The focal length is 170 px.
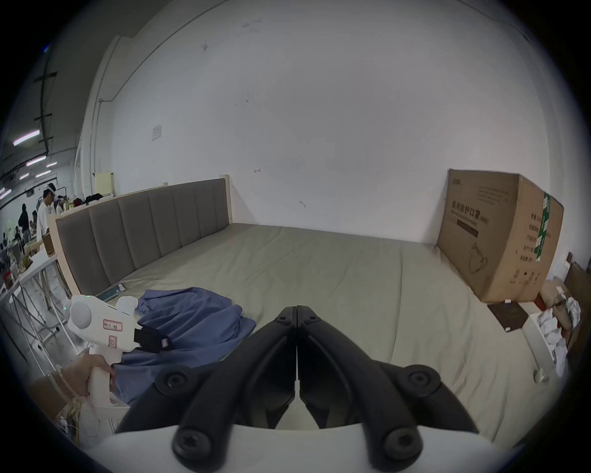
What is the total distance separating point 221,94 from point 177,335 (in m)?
1.57

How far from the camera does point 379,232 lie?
1011 millimetres

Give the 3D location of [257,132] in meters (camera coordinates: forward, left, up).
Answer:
(1.048, 0.258, 0.716)

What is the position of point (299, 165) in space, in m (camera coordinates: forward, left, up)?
(1.044, -0.023, 0.447)

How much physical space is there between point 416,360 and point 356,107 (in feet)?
3.87

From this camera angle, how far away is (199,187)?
3.131 ft

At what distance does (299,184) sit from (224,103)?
0.92 metres

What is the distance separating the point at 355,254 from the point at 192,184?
984mm

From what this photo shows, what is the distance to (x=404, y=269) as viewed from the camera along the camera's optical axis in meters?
0.64

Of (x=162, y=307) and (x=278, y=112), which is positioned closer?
(x=162, y=307)

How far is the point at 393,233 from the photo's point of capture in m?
0.98

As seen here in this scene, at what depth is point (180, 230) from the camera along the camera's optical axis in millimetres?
858

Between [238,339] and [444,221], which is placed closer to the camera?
[238,339]

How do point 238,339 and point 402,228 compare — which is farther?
point 402,228

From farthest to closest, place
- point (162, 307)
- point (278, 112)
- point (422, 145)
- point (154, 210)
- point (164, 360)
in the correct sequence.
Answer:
point (278, 112)
point (422, 145)
point (154, 210)
point (162, 307)
point (164, 360)

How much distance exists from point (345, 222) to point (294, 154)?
0.54 m

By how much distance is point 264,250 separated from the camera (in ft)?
2.74

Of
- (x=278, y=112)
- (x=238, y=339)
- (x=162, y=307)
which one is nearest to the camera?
(x=238, y=339)

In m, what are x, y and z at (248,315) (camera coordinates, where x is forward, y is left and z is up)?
(0.437, 0.128, -0.215)

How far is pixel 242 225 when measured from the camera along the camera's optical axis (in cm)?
123.9

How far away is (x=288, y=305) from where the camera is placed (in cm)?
48.2

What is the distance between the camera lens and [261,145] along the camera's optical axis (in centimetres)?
107.3

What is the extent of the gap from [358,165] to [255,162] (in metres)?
0.68
